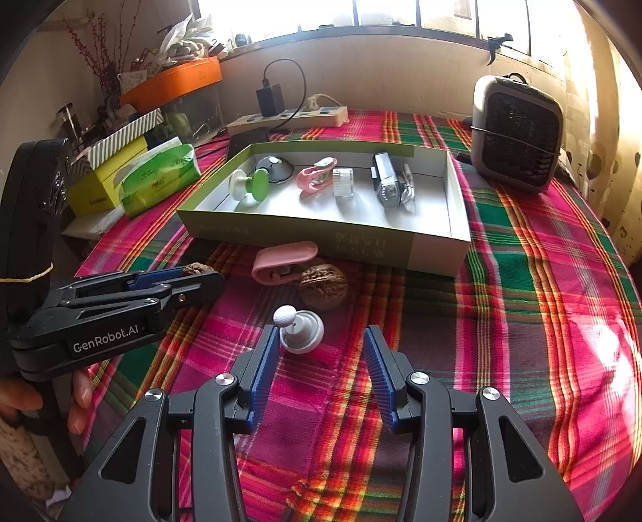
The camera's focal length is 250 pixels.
does the green box located at x=321, y=237 exceed 6.7 centimetres in distance from the camera
Answer in JSON.
=> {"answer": true}
Depth check: which is nearer the camera, the table located at x=502, y=321 or point x=344, y=173? Answer in JSON.
=> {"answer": "table located at x=502, y=321"}
So how far away from us is the pink case located at x=285, y=263 in this picture in cm? Answer in JSON.
=> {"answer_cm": 15.5}
